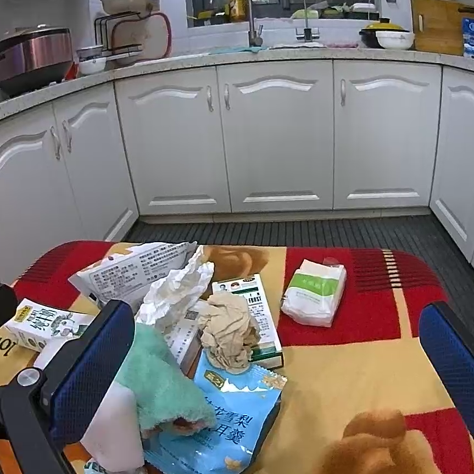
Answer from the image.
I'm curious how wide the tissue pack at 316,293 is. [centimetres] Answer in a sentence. A grasp on the tissue pack at 316,293 requires a jaw opening of about 5.7 cm.
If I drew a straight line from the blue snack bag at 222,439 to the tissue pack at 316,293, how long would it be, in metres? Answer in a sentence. The distance from the blue snack bag at 222,439 to the tissue pack at 316,293 is 0.186 m.
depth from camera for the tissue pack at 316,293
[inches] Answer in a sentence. The z-distance from the camera to the tissue pack at 316,293 is 13.5 in.
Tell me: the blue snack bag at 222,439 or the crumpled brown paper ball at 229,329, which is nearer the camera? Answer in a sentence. Between the blue snack bag at 222,439 and the crumpled brown paper ball at 229,329, the one more in the foreground is the blue snack bag.
